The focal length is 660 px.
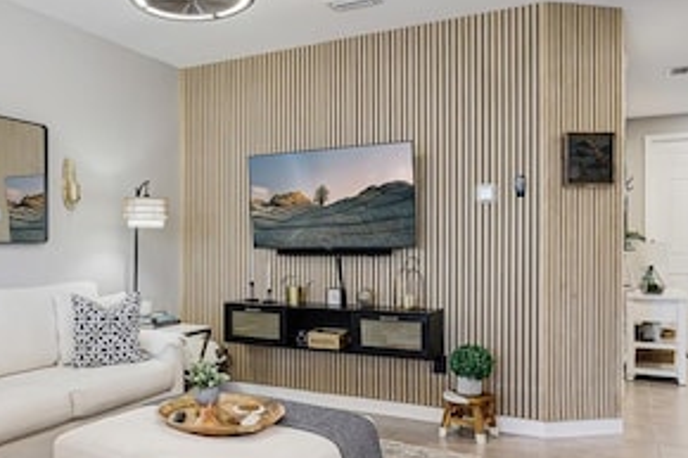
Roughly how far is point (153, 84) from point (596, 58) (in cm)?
325

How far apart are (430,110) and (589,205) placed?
1.20 meters

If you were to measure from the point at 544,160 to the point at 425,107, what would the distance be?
871 mm

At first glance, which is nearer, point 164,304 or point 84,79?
point 84,79

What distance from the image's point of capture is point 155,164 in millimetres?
5381

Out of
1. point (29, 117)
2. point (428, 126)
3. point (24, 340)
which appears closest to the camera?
point (24, 340)

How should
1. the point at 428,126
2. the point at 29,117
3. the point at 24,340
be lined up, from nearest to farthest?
the point at 24,340
the point at 29,117
the point at 428,126

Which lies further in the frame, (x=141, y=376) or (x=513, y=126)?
(x=513, y=126)

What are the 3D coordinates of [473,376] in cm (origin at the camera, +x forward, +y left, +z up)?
(432, -76, -92)

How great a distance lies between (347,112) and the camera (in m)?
5.13

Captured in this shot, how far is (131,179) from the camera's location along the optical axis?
509 cm

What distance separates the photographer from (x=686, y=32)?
216 inches

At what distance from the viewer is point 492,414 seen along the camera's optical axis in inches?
177

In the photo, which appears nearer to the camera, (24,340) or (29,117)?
(24,340)

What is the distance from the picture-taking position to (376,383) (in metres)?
4.99

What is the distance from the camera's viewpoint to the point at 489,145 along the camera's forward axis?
15.5 feet

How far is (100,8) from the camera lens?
418 cm

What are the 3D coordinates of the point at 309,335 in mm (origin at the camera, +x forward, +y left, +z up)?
(4840, 281, -781)

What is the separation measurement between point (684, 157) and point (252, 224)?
221 inches

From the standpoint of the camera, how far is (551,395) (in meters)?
4.53

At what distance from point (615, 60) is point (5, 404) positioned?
168 inches

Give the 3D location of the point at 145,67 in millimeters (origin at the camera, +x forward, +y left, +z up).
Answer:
(5286, 1649, 1328)

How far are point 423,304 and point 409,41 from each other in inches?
74.3
